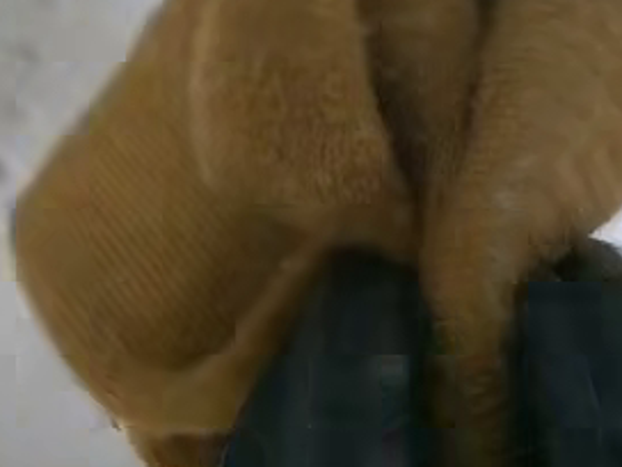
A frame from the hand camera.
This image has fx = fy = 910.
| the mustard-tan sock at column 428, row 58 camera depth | 0.08 m. |
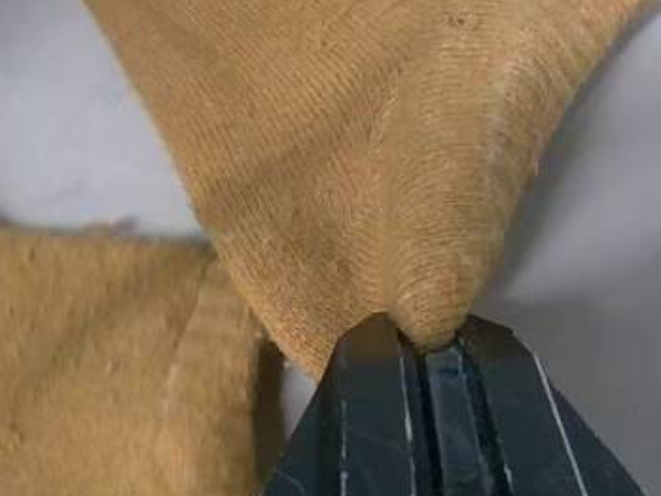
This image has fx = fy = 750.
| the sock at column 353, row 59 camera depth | 0.12 m. |
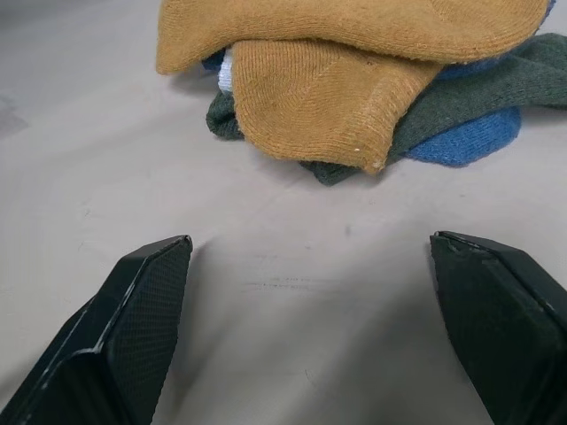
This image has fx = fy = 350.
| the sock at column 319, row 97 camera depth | 0.11 m. |
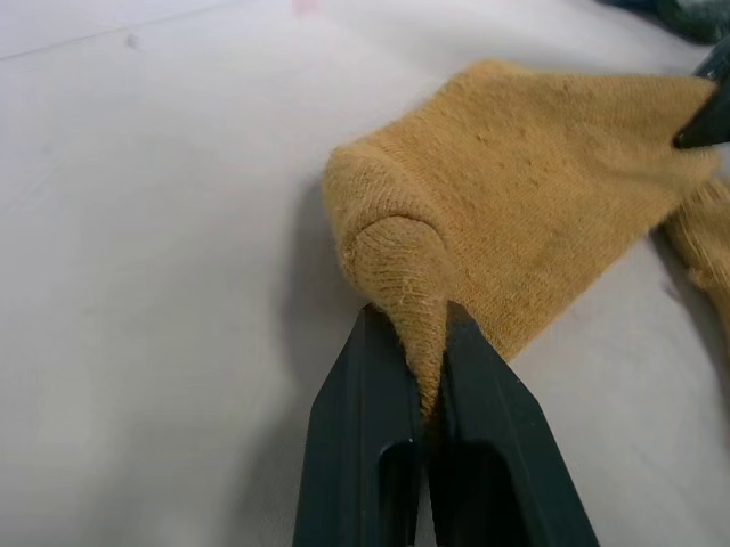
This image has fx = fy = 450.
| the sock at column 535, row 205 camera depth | 0.13 m. |
